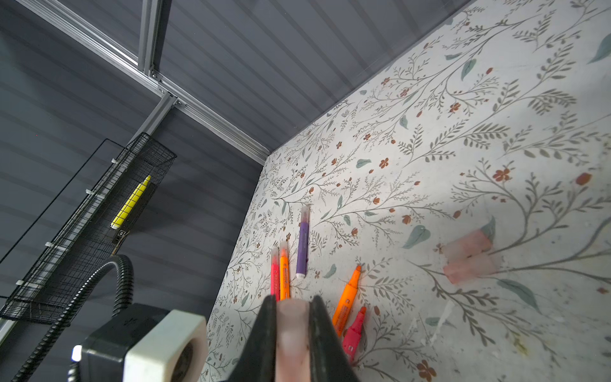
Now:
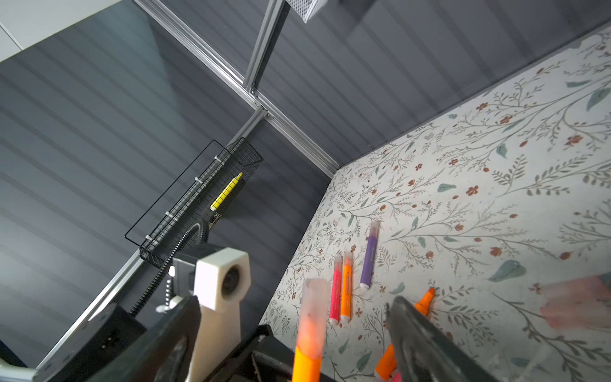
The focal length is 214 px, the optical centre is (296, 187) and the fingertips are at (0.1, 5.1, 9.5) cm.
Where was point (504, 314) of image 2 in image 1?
[417, 279]
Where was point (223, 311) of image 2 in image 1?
out of view
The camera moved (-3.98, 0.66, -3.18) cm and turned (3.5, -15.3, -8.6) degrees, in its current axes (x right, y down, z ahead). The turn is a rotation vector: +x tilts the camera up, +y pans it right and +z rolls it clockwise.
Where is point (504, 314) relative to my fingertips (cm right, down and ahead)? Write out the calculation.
In image 1: (417, 279)
Lens distortion: small
With the camera's turn undone = (417, 279) rotated by (-3.5, 15.3, 8.6) degrees = (493, 344)
Disparity in y = 344 - 314 = 30 px
Pixels from centre = 344 - 187 = 157 px
Depth = (focal length × move down - pixels from centre × move ahead) / disparity = (214 × 0.66 - 157 × (-3.18)) / 30 = (141.24 - (-499.26)) / 30 = 640.5 / 30 = 21.4 cm
Right of the camera ≈ 20.9 cm
Down from the camera ≈ 11.9 cm
Offset = (right, down, depth) - fingertips = (20.9, 11.9, 21.4) - (0.1, 5.1, 9.5) = (20.8, 6.8, 11.9) cm
Between the fingers? no
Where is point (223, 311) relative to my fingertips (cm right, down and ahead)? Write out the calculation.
In image 1: out of view, so can't triangulate
Depth by eye ≈ 14.9 cm
Right of the camera ≈ -5.0 cm
Down from the camera ≈ 8.1 cm
Offset = (right, down, depth) - fingertips = (-5.0, 8.1, 14.9) - (0.1, 5.1, 9.5) = (-5.1, 3.0, 5.4) cm
Between the fingers? no
